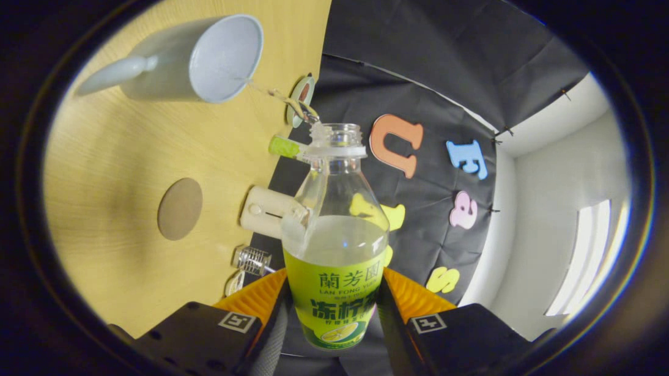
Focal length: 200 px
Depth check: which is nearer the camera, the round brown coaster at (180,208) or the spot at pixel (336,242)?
Closer: the spot at pixel (336,242)
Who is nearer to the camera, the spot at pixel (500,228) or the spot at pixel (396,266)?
The spot at pixel (396,266) is closest.
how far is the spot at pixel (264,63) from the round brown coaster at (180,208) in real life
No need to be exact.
roughly 381 millimeters
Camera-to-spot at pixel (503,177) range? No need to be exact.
Roughly 1102 millimeters.
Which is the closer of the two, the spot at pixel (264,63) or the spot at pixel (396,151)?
Going with the spot at pixel (264,63).
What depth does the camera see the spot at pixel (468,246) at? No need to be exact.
The spot at pixel (468,246) sits about 960 millimeters away.
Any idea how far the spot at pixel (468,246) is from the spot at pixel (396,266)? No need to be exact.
Approximately 535 millimeters.
